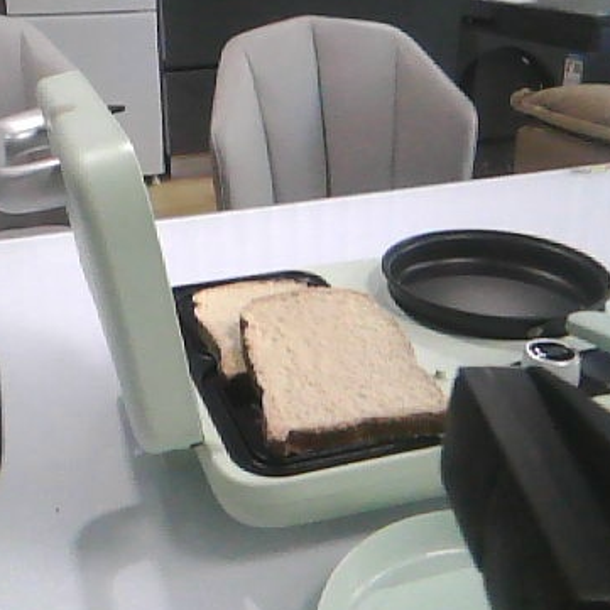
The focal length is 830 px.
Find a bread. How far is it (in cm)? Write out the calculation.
Position in the image: (340, 381)
Opposite edges: (253, 380), (413, 354)
Apparent size = √((413 − 253)² + (380 − 354)²) = 162 px
Physical size ≈ 9.9 cm
Depth = focal length × physical size ÷ apparent size = 830 × 9.9 ÷ 162 = 50.7 cm
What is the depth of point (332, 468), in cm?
43.6
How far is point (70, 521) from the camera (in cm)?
48.9
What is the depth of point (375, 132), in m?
1.500
